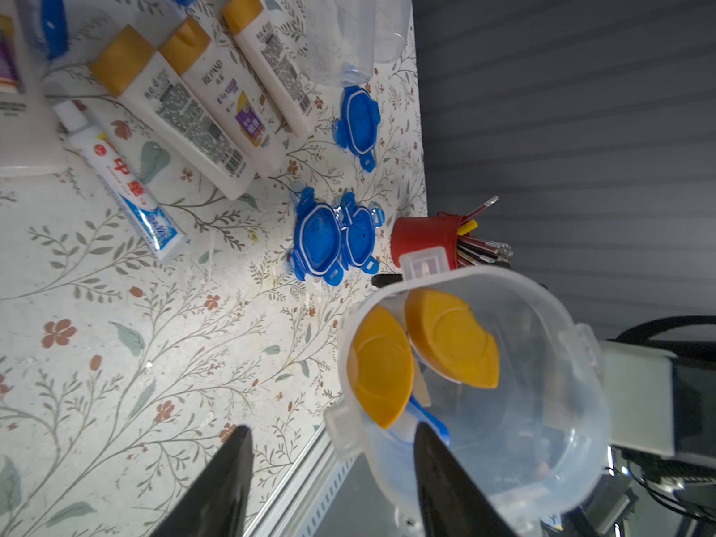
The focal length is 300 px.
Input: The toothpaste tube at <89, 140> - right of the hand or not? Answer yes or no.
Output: No
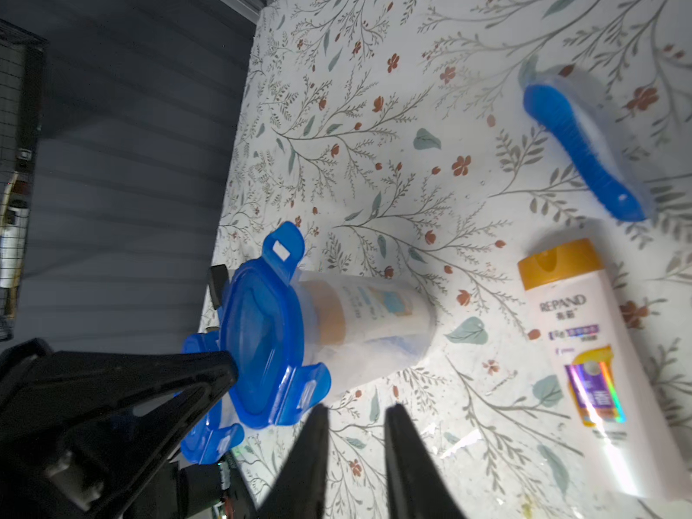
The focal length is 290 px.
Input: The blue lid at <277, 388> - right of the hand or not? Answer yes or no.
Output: No
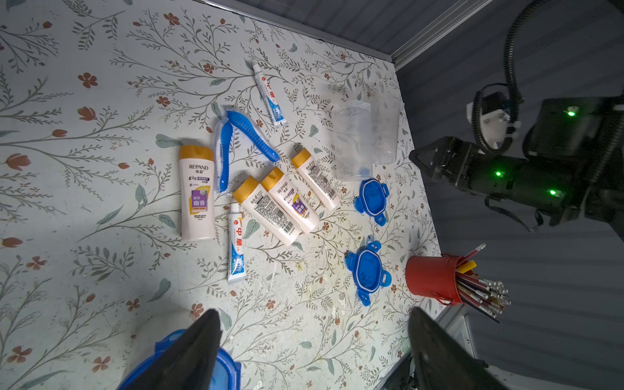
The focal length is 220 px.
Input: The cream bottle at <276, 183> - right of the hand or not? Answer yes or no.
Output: No
